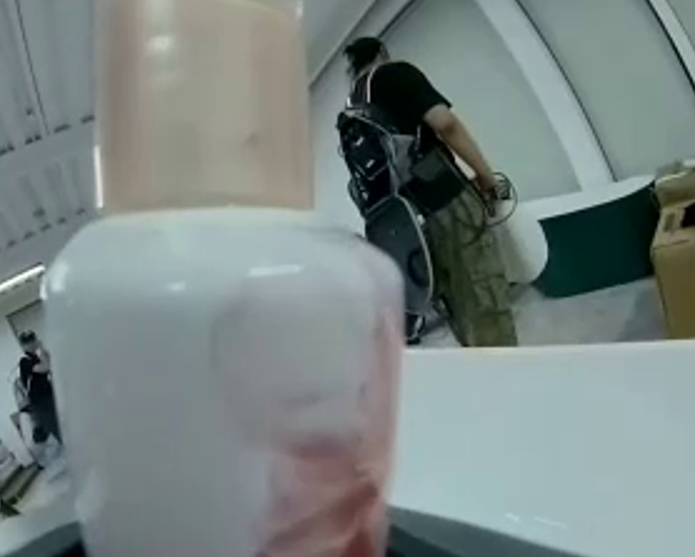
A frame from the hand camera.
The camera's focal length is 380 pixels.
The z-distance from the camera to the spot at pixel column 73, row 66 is 2.0 meters.
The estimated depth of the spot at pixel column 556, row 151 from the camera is 3.0 meters.
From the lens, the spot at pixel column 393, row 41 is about 3.6 meters away.
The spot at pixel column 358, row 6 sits 3.3 meters from the camera.
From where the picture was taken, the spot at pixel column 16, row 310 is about 4.3 meters away.
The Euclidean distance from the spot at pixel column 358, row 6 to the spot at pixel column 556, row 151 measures 2.1 meters.
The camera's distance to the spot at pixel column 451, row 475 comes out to 1.2 meters.
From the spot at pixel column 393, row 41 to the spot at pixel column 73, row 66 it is 2.9 meters.
